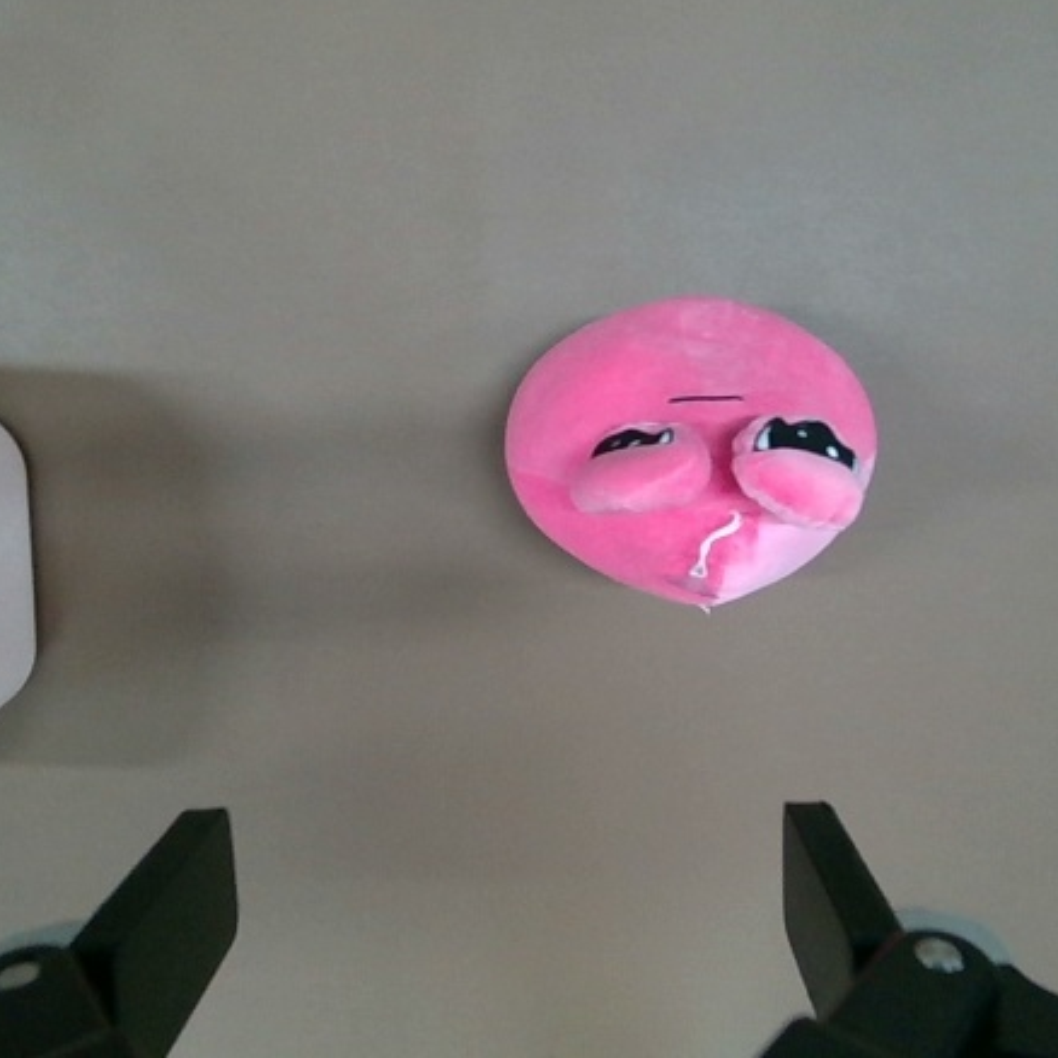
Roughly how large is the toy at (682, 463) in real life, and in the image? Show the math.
Real size ≈ 15.4 cm
Opposite edges: (624, 580), (760, 308)
Size in pixels = √((760 - 624)² + (580 - 308)²) = 304 px
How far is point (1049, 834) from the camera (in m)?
0.590
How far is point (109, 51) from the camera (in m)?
0.535
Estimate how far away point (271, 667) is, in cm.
59.2
